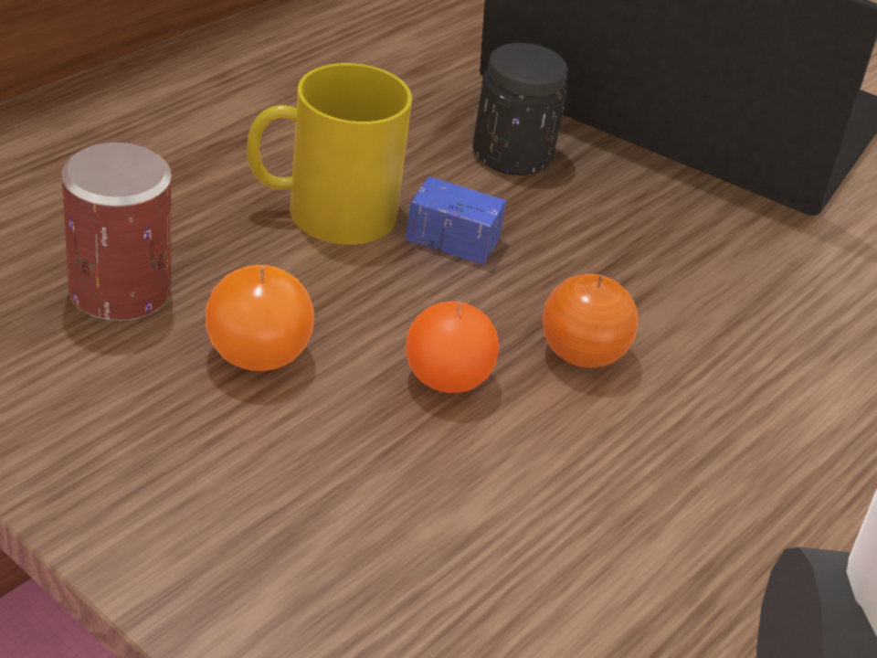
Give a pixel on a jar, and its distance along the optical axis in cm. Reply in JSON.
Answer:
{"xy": [520, 109], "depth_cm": 118.7}

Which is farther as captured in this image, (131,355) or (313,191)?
(313,191)

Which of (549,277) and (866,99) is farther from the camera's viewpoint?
(866,99)

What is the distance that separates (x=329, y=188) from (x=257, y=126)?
0.073 metres

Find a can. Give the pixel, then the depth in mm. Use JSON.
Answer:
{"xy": [118, 230], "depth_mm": 973}

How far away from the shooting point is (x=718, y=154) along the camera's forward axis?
1253mm

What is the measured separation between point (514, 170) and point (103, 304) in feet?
1.275

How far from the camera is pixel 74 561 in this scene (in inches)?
33.88

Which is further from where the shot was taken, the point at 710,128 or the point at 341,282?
the point at 710,128

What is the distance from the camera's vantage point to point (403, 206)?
118.2 centimetres

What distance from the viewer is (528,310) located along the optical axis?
3.600 ft

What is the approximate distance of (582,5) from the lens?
1226 mm

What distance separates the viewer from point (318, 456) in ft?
3.123

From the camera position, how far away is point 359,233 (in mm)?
1128

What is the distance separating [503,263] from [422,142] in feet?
0.584

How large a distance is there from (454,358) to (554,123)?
1.042 feet

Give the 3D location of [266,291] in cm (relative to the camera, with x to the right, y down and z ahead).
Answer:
(-11.7, -2.6, 96.9)

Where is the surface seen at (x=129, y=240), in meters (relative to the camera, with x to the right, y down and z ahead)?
(-0.213, -0.061, 0.981)

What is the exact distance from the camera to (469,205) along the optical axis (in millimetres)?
1127
